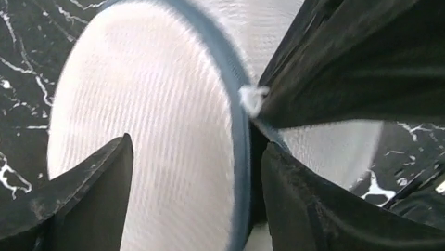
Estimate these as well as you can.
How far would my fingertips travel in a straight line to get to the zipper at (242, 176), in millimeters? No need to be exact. 25 mm
